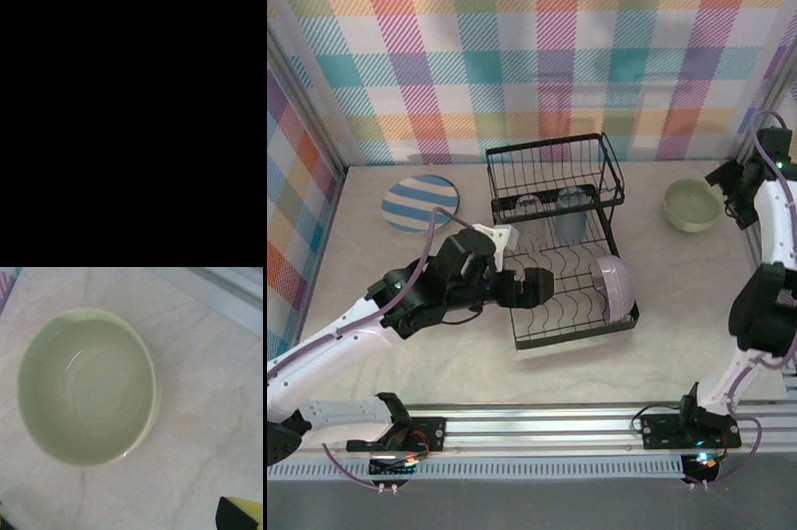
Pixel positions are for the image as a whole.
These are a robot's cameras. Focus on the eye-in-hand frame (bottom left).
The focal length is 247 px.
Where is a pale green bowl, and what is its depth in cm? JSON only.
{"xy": [88, 386], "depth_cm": 31.1}
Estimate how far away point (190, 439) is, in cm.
26.2
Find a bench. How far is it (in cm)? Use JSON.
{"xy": [219, 423], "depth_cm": 24.9}
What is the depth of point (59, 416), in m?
0.31
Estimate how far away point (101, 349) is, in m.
0.30
